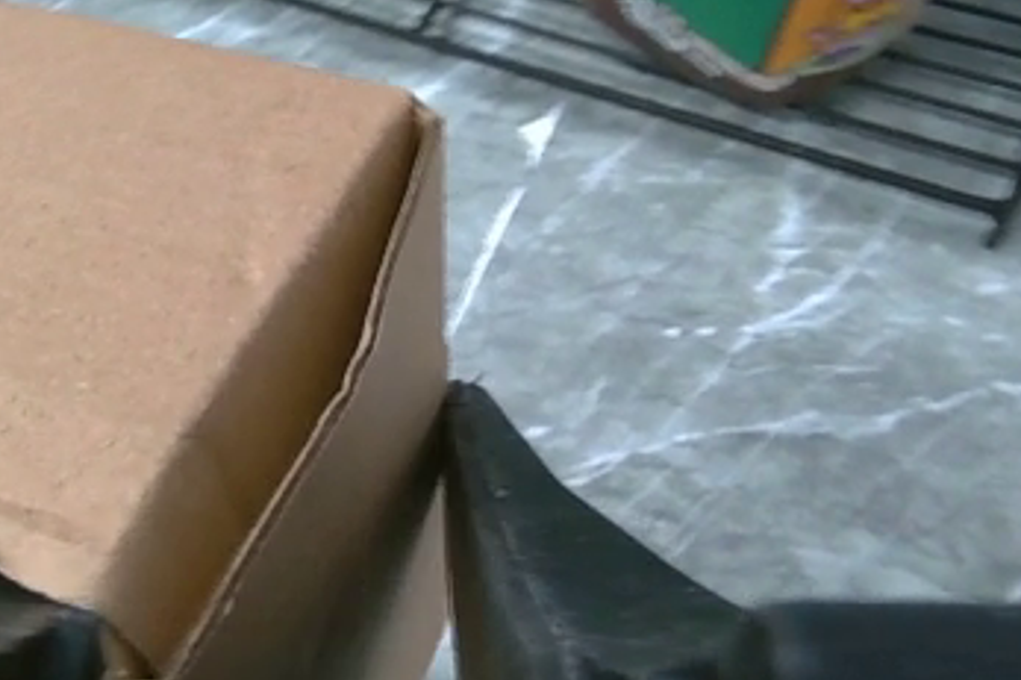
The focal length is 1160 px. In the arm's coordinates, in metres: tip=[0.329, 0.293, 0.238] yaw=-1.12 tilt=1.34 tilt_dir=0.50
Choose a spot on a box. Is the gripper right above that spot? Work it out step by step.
Box: pixel (60, 301)
Where the gripper would land: (345, 410)
Offset right in the image ≈ -0.012 m
Offset up in the image ≈ -0.009 m (measured in the arm's xy plane; from this camera angle, the point appears above the landing spot)
Image right, in the arm's axes = (cos(yaw), sin(yaw)) = (cos(-1.12), sin(-1.12)) = (0.436, -0.900)
Image up, in the arm's axes = (-sin(yaw), cos(yaw)) = (0.900, 0.436)
Move = offset right · image right + offset up · image up = -0.012 · (0.436, -0.900) + (-0.009) · (0.900, 0.436) = (-0.013, 0.007) m
Target = tip + move = (0.329, 0.293) + (-0.013, 0.007) = (0.316, 0.300) m
Distance to move = √((-0.013)² + 0.007²) = 0.015 m
Lined up (within 0.02 m)? 0.015 < 0.02, so yes
